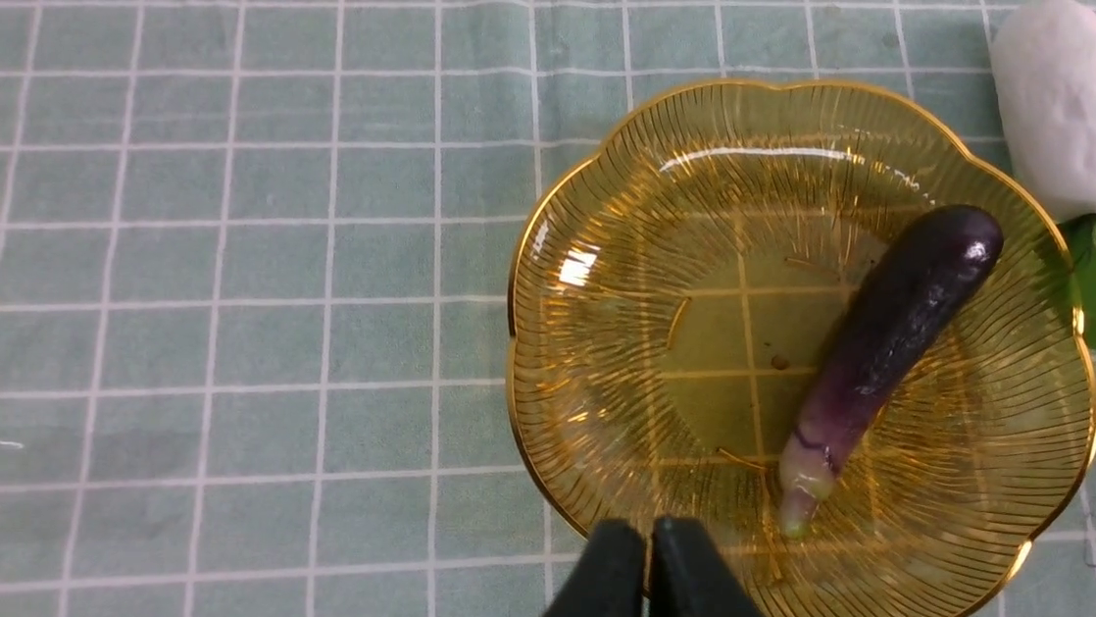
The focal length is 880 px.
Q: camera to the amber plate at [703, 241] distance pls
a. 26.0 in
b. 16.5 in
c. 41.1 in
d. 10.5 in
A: b.
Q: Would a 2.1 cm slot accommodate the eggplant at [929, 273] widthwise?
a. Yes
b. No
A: b.
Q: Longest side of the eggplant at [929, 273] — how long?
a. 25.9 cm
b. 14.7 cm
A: b.
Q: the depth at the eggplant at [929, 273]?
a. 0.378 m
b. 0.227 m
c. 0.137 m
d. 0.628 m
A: a.
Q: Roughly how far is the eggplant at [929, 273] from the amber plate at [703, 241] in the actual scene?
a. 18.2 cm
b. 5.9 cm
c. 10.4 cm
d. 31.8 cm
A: c.
